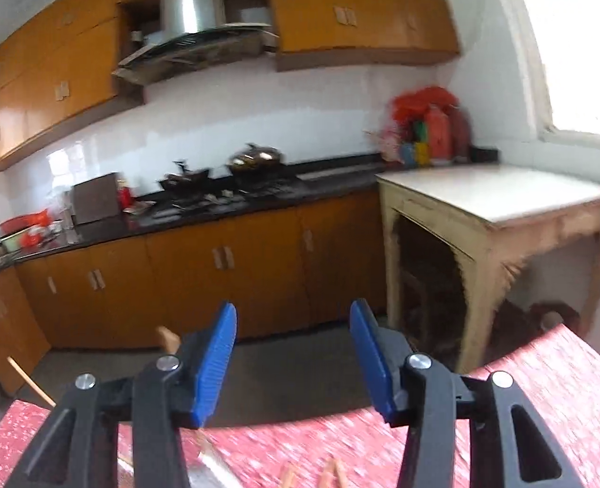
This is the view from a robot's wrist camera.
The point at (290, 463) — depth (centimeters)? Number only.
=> 29.9
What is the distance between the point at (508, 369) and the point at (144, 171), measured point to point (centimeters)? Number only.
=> 199.9
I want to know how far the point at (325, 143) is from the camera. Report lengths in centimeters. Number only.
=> 174.4
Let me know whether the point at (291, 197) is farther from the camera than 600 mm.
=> Yep
